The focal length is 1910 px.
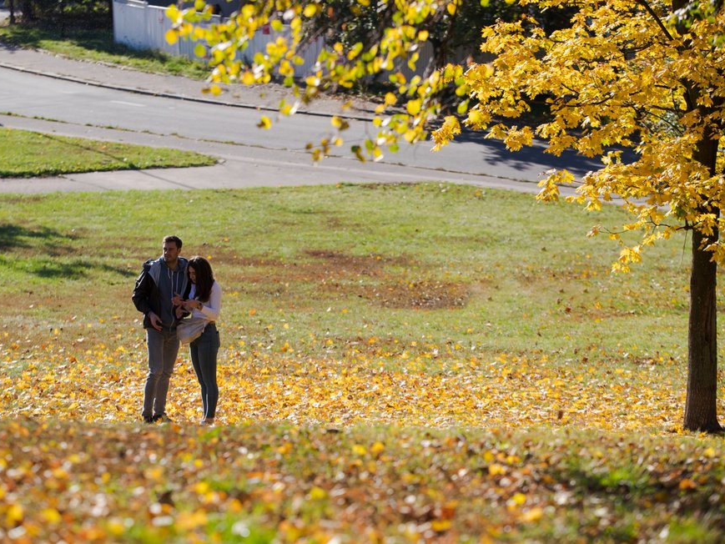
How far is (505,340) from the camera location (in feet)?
96.9

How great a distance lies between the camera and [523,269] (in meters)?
37.7

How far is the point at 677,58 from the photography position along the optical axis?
18.5 m

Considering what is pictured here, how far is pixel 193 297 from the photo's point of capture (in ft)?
60.0

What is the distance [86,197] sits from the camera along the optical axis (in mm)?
45482

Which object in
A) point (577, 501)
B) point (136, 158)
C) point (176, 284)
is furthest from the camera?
point (136, 158)

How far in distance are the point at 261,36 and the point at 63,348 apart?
171 feet

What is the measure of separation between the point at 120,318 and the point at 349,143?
26.2 metres

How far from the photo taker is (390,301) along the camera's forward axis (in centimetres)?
3378

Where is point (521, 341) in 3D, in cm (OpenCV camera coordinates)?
(247, 108, 2959)

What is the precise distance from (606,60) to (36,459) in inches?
477

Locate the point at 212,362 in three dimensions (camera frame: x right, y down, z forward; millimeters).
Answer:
(-1450, 874, 18449)

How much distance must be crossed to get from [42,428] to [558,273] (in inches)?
967

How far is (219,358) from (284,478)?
598 inches

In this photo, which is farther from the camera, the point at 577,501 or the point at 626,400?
the point at 626,400

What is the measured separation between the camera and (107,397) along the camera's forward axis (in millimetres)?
22210

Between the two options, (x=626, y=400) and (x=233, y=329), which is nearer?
(x=626, y=400)

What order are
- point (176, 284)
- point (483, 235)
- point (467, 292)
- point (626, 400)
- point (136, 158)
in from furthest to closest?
point (136, 158), point (483, 235), point (467, 292), point (626, 400), point (176, 284)

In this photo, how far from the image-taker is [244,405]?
2156 cm

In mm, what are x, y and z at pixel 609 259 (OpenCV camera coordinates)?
(5101, -267, 39483)

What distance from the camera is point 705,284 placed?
20.5 meters

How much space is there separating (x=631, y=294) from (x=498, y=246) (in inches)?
234

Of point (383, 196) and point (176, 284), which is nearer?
point (176, 284)
